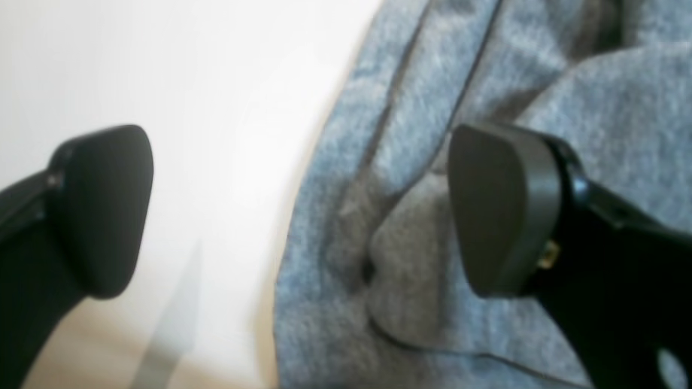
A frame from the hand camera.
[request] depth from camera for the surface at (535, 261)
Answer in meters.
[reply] The depth is 0.075 m.
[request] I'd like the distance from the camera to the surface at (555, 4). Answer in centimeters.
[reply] Estimated at 18.0 cm.
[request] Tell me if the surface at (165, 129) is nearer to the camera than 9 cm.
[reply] Nope.
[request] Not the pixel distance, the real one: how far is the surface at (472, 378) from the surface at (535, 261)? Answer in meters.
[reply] Just about 0.099 m.
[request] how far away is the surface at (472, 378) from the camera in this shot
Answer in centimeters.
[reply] Roughly 15.7 cm.
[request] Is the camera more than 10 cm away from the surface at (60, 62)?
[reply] Yep.
